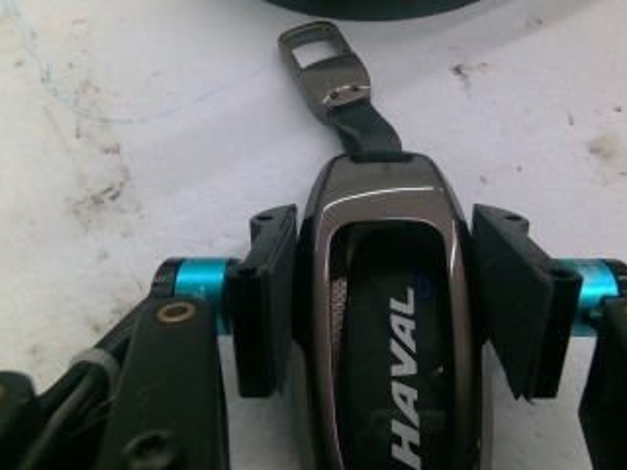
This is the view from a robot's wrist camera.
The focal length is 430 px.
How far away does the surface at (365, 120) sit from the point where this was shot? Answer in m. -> 0.114 meters
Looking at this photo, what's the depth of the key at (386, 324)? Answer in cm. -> 8.4 centimeters
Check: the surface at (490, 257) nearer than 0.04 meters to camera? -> no
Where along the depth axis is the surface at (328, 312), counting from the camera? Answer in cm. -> 8.4 centimeters
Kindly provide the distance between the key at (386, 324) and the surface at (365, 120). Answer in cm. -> 5.8 centimeters
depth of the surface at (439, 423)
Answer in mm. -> 77 millimeters
